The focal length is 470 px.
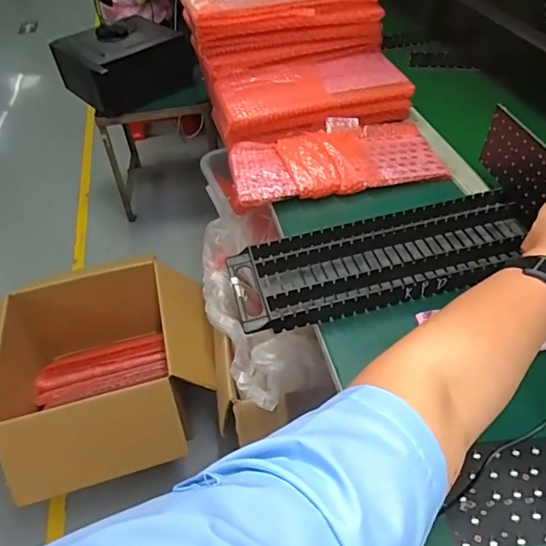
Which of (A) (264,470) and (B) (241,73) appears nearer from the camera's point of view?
(A) (264,470)

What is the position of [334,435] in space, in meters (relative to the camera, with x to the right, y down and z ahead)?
(0.033, 0.088, 0.254)

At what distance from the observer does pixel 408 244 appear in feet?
2.204

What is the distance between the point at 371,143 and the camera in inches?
32.91

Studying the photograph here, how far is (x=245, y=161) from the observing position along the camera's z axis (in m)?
0.793

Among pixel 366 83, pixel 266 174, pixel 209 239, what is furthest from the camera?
pixel 209 239

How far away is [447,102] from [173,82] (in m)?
1.078

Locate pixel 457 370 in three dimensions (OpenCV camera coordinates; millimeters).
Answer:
(132, 69, 336)

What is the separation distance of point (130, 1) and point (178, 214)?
2.972 feet

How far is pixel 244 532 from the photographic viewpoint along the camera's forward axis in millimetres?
189

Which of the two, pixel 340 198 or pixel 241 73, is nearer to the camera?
pixel 340 198

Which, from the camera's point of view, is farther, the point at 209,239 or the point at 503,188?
the point at 209,239

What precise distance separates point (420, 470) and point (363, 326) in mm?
333

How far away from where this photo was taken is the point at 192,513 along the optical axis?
0.188 meters

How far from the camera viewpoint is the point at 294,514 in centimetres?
21.2

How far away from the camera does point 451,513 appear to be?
425 millimetres

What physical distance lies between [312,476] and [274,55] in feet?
2.756

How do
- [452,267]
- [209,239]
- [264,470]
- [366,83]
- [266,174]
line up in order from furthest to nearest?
[209,239] > [366,83] > [266,174] > [452,267] > [264,470]

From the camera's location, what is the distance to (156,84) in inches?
67.37

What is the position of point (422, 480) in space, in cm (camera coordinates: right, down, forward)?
(8.4, 11.7, 26.6)

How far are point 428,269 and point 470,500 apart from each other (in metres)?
0.286

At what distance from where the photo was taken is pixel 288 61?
0.914 metres

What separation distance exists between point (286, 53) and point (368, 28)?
0.173 metres
